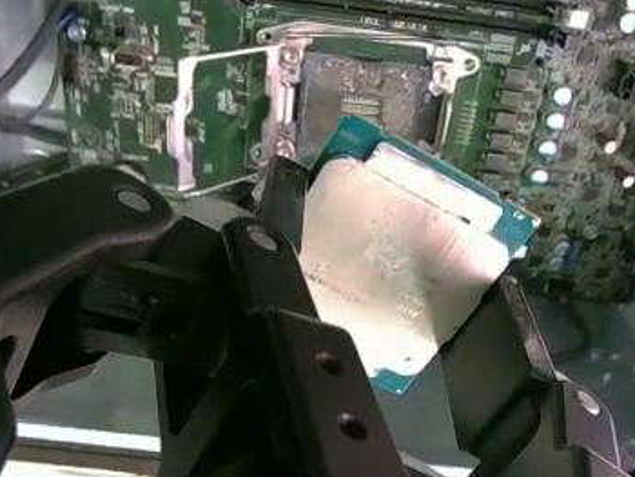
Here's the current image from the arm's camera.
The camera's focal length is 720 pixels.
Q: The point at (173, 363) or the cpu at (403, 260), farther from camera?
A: cpu at (403, 260)
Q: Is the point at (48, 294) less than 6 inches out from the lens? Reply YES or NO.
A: YES
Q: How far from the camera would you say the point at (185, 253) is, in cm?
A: 11.3
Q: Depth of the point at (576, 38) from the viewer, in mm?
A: 332
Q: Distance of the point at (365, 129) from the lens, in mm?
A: 138
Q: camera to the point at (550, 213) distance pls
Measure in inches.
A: 14.7
